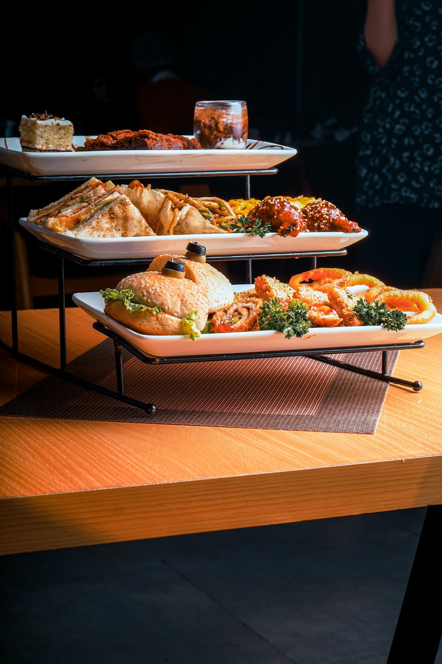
1. Can you estimate how long the white rectangular plate located at [181, 244] is? No need to be exact. Tell me briefly.
around 32 cm
2. Can you estimate how long the burger located at [158, 302] is? No need to be exact. Tell me briefly.
around 9 cm
3. What's the distance from my viewpoint to the onion ring located at [409, 303]? No need to be exact. Tell me briefly.
I'd estimate 114 cm.
4. Distance of the white rectangular plate located at [181, 244] from the lens? No need to be exact. Tell me briefly.
Depth: 114 cm.
5. Length of the straight line joining the parsley garnish located at [284, 317] and the white rectangular plate located at [181, 244]? No need to be exact. Tell me briefly.
That's roughly 14 cm.
